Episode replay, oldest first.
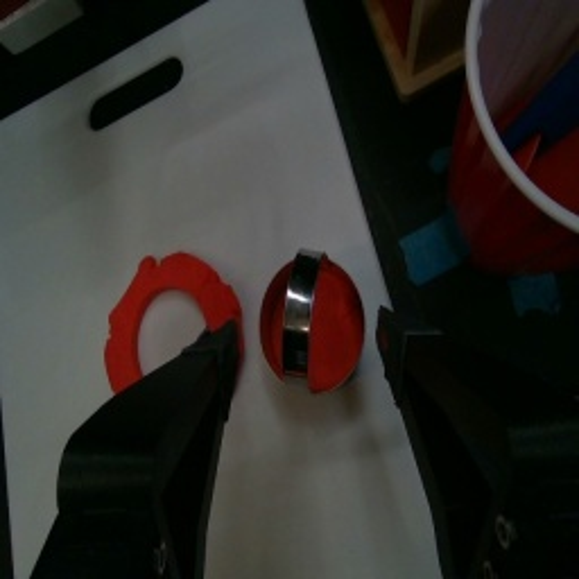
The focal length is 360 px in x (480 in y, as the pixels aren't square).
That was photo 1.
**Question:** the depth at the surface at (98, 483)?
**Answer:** ~7.0 cm

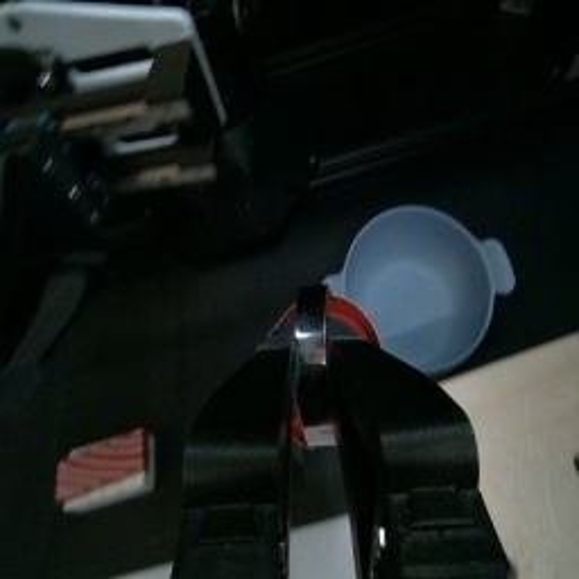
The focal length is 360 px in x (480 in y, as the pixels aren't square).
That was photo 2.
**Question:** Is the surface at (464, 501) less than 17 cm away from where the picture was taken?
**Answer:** yes

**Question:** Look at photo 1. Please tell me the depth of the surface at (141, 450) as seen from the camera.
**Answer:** ~7.2 cm

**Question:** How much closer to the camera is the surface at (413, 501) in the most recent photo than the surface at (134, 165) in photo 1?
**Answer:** 18.8 cm

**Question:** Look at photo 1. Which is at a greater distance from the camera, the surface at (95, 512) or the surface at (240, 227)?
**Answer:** the surface at (240, 227)

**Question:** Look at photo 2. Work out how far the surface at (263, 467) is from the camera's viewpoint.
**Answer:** ~7.0 cm

